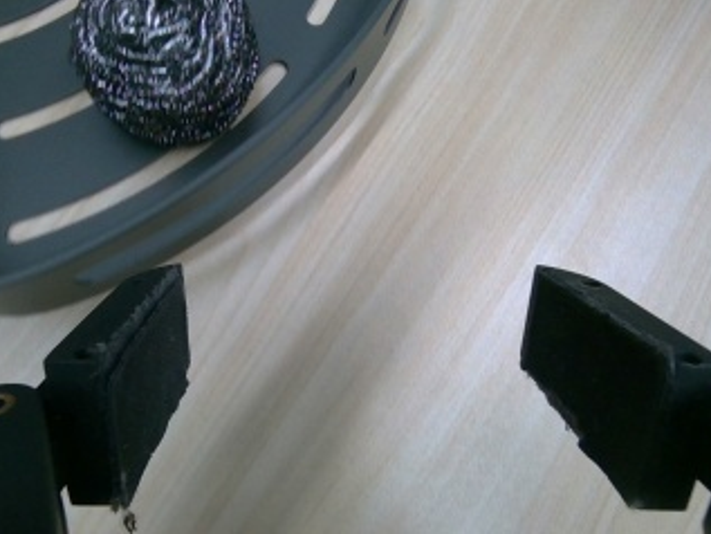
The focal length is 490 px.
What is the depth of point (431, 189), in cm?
18.0
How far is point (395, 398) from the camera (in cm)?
16.4
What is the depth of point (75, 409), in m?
0.07
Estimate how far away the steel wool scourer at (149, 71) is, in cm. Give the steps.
Physical size ≈ 5.6 cm
Endpoints: (79, 71), (256, 71)
Size in the image = 256 - 79 = 177 px
Depth = focal length * physical size / size in the image = 490 * 5.6 / 177 = 15.5 cm
